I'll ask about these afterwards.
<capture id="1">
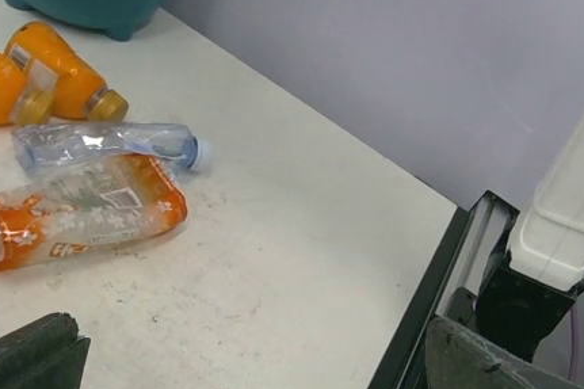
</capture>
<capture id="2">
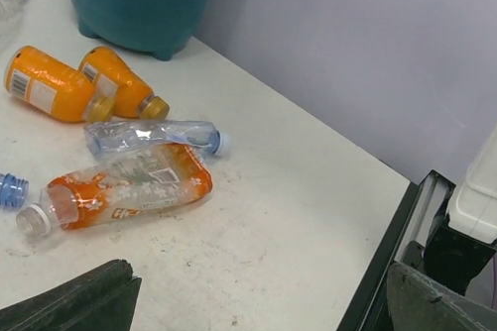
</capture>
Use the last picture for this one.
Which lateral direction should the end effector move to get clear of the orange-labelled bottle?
Right.
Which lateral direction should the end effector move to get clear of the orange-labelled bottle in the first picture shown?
Right.
